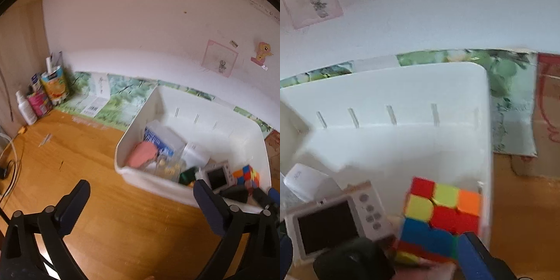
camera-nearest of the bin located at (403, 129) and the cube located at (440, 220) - the cube
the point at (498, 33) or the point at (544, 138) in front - the point at (498, 33)
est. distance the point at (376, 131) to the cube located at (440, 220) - 0.21 m
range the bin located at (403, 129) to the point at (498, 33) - 0.18 m
